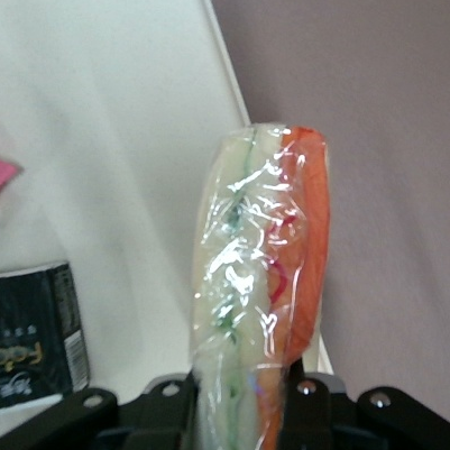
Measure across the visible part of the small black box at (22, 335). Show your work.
Actual size ≈ 7.0 cm
Endpoints: (11, 272), (34, 402)
Size in the image = sqrt((34 - 11)^2 + (402 - 272)^2) = 132 px
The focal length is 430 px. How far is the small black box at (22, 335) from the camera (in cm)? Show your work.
Depth = focal length * actual size / size in the image = 430 * 7.0 / 132 = 22.8 cm
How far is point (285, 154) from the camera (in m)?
0.140
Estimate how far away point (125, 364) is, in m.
0.255
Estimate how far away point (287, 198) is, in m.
0.135
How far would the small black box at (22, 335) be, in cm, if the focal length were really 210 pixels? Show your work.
Depth = focal length * actual size / size in the image = 210 * 7.0 / 132 = 11.1 cm
